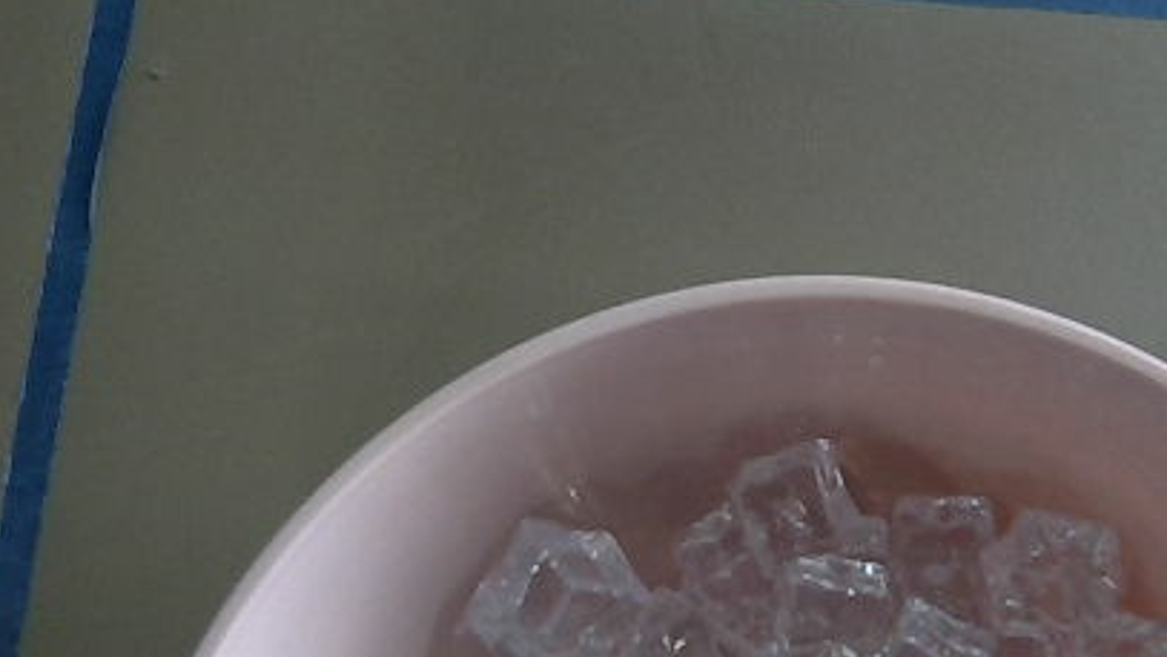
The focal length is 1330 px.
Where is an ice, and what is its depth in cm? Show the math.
Position in the image: (557, 603)
Endpoints: (499, 655), (614, 539)
Size in pixels = √((614 − 499)² + (655 − 539)²) = 163 px
Real size ≈ 3.0 cm
Depth = focal length × real size / size in pixels = 1330 × 3.0 / 163 = 24.5 cm
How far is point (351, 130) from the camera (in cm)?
30.5
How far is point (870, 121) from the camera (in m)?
0.302
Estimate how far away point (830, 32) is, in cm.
30.5
